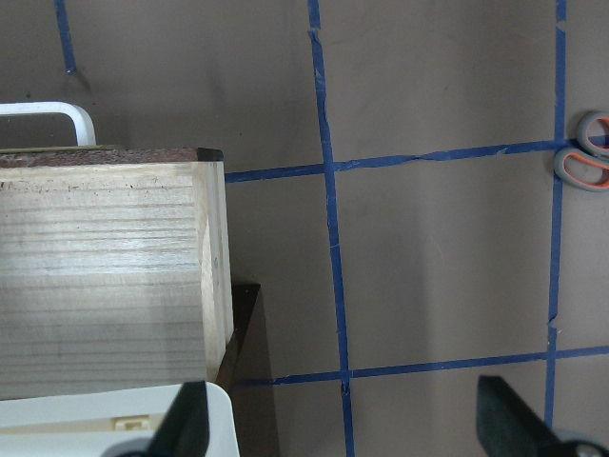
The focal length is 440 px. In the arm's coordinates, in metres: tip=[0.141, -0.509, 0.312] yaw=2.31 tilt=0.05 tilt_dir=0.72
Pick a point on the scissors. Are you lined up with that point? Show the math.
Scissors: pixel (595, 156)
Spot straight below the gripper: (318, 233)
Offset right in the picture ~ 0.286 m
Offset up in the picture ~ 0.075 m
Picture right, in the arm's axes = (cos(yaw), sin(yaw)) = (cos(2.31), sin(2.31)) = (-0.674, 0.739)
Picture up, in the arm's axes = (-sin(yaw), cos(yaw)) = (-0.739, -0.674)
Move = offset right * picture right + offset up * picture up = 0.286 * (-0.674, 0.739) + 0.075 * (-0.739, -0.674) = (-0.248, 0.161) m
Goal = tip + move = (0.141, -0.509) + (-0.248, 0.161) = (-0.107, -0.348) m
Distance to move = sqrt((-0.248)**2 + 0.161**2) = 0.296 m
Lined up (within 0.02 m)? 0.296 >= 0.02, so no
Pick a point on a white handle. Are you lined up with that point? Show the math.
White handle: pixel (83, 124)
Spot straight below the gripper: (318, 233)
Offset right in the picture ~ -0.164 m
Offset up in the picture ~ 0.109 m
Picture right, in the arm's axes = (cos(yaw), sin(yaw)) = (cos(2.31), sin(2.31)) = (-0.674, 0.739)
Picture up, in the arm's axes = (-sin(yaw), cos(yaw)) = (-0.739, -0.674)
Move = offset right * picture right + offset up * picture up = -0.164 * (-0.674, 0.739) + 0.109 * (-0.739, -0.674) = (0.030, -0.195) m
Goal = tip + move = (0.141, -0.509) + (0.030, -0.195) = (0.171, -0.704) m
Distance to move = sqrt(0.030**2 + (-0.195)**2) = 0.197 m
Lined up (within 0.02 m)? 0.197 >= 0.02, so no
